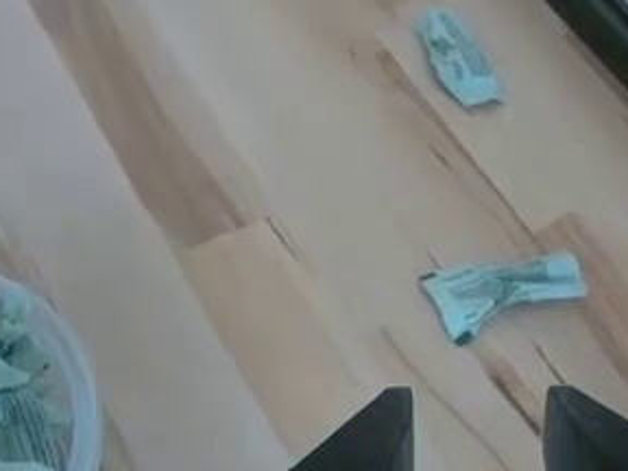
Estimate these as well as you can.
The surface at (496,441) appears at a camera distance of 9 inches.
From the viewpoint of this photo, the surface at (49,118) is 12 inches away.
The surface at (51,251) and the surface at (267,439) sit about 4 inches from each other.
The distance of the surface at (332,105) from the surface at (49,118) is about 4 inches.
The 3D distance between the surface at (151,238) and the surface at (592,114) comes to 8 inches.
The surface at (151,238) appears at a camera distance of 11 inches.
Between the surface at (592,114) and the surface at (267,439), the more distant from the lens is the surface at (592,114).
